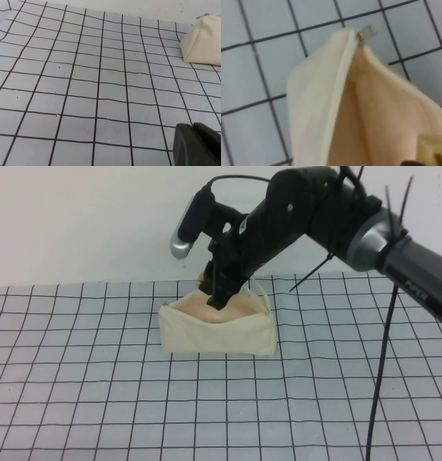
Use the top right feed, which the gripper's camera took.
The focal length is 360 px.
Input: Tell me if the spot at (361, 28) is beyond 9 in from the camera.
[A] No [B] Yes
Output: B
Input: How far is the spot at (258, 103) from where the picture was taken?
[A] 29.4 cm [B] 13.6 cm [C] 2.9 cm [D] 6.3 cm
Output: A
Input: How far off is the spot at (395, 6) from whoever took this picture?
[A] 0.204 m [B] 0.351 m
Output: B
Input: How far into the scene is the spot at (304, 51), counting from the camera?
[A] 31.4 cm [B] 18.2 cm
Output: A
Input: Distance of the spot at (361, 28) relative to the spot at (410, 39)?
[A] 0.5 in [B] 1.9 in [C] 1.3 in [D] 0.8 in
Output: B
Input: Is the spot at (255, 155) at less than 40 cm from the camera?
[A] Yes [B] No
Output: A
